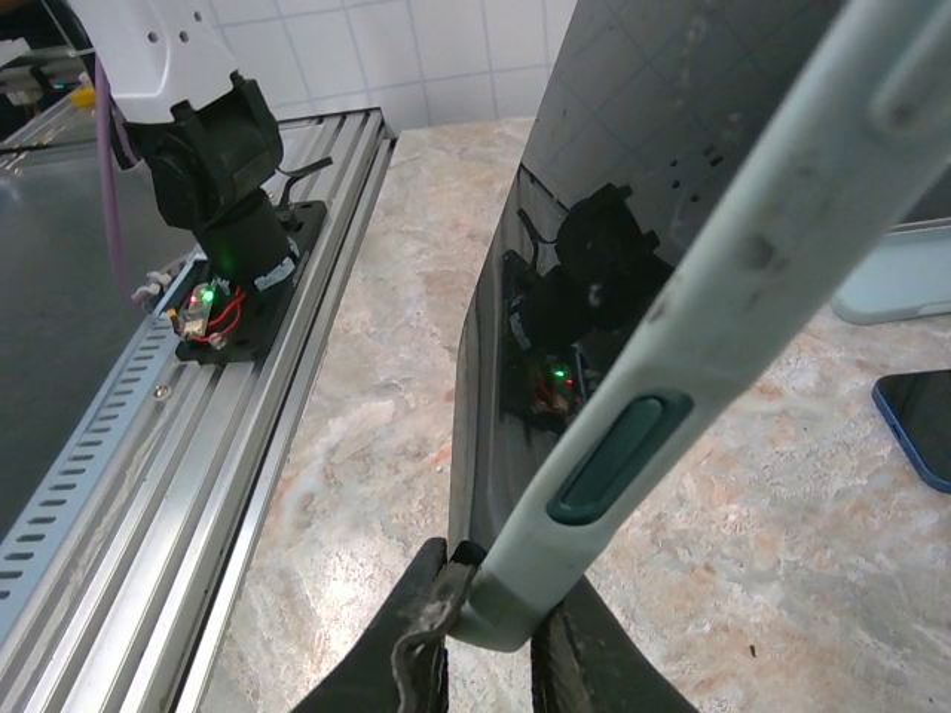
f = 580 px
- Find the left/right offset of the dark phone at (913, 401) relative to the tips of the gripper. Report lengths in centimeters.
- 22.2 centimeters to the right
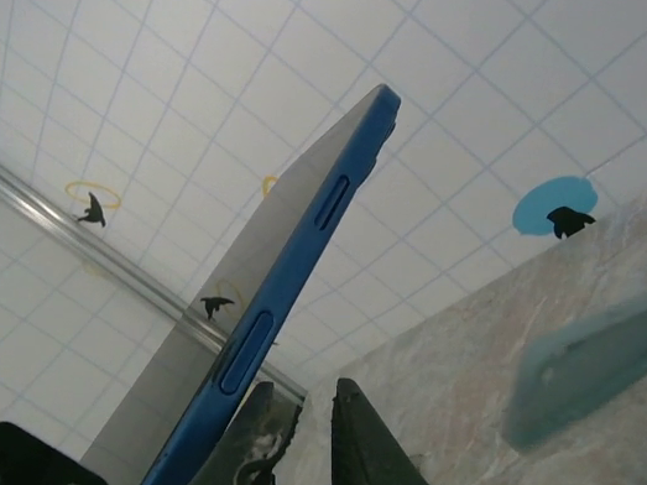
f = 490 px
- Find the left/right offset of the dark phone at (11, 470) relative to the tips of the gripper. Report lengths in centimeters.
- 10.3 centimeters to the left
